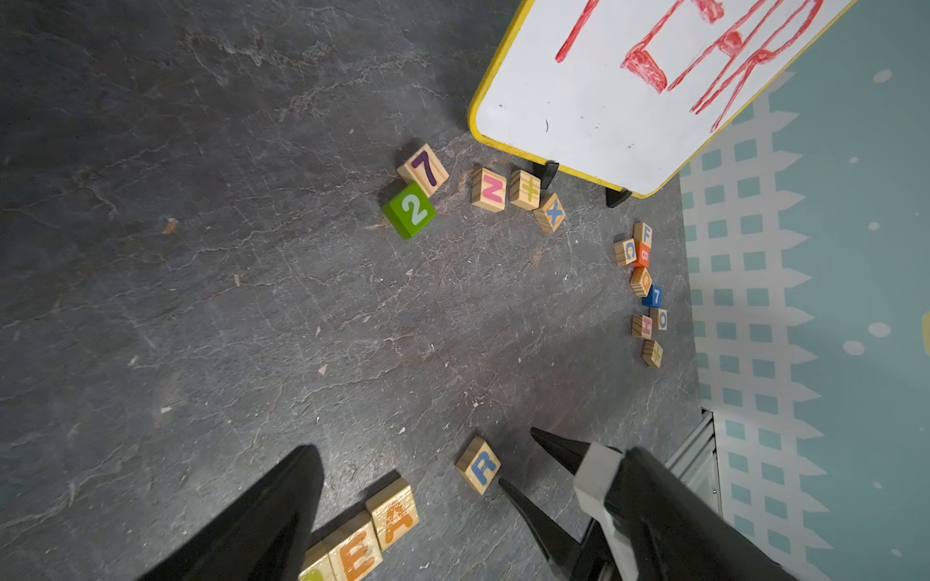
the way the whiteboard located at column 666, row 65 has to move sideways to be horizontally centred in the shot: left.
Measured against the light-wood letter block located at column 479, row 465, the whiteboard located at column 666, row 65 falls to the right in the image.
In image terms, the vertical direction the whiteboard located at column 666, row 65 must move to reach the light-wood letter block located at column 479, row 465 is down.
